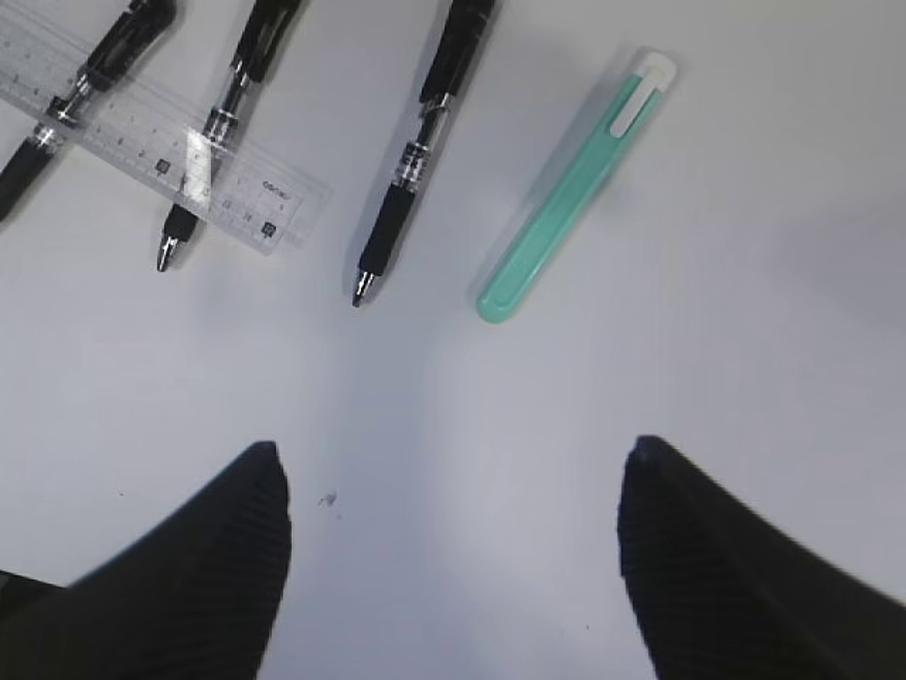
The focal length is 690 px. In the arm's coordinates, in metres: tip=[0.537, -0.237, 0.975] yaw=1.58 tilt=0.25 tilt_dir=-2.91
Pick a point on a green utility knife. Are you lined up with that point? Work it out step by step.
Green utility knife: at (574, 186)
Spot straight below the gripper: (464, 296)
Offset right in the picture ≈ 0.044 m
Offset up in the picture ≈ 0.047 m
Picture right, in the arm's axes = (cos(yaw), sin(yaw)) = (cos(1.58), sin(1.58)) = (-0.009, 1.000)
Picture up, in the arm's axes = (-sin(yaw), cos(yaw)) = (-1.000, -0.009)
Move = offset right × picture right + offset up × picture up = 0.044 × (-0.009, 1.000) + 0.047 × (-1.000, -0.009) = (-0.047, 0.044) m
Goal = tip + move = (0.537, -0.237) + (-0.047, 0.044) = (0.490, -0.193) m
Length of the move = √((-0.047)² + 0.044²) = 0.064 m
Lined up (within 0.02 m)? 0.064 ≥ 0.02, so no
